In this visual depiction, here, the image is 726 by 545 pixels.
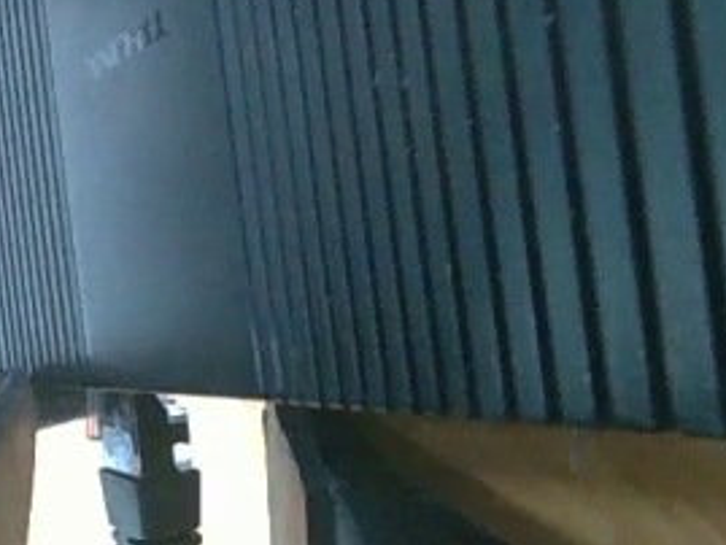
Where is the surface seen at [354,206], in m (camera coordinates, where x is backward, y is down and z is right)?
(-0.083, -0.005, -0.001)

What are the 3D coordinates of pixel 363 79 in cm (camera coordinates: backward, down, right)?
(-8.0, -1.3, 0.0)

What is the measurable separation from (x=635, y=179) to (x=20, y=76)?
8.5cm

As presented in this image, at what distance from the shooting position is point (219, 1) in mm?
93

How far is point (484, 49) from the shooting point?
0.07m

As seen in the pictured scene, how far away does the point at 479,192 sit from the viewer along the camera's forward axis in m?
0.07

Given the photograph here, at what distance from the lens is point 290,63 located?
0.284 feet

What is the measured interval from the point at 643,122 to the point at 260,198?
3.8 centimetres

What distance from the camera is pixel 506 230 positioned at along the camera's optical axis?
72mm

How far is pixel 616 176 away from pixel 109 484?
0.09m

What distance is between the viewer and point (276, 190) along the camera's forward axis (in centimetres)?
9.1

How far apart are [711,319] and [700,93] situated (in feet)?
0.04

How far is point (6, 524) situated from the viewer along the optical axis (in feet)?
0.40

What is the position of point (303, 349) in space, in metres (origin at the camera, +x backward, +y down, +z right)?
(-0.091, 0.006, -0.005)

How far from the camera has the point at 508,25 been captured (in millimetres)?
70

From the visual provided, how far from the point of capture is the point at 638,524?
0.356 ft
